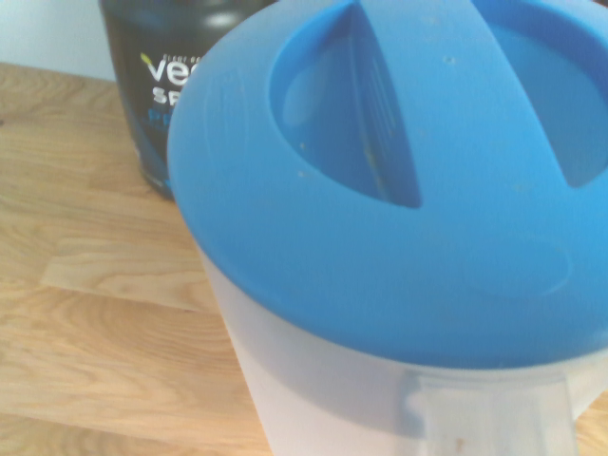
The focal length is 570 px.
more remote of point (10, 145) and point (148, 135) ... point (10, 145)
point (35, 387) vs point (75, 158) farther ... point (75, 158)
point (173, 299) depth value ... 45.7 centimeters
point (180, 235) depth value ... 49.1 centimeters
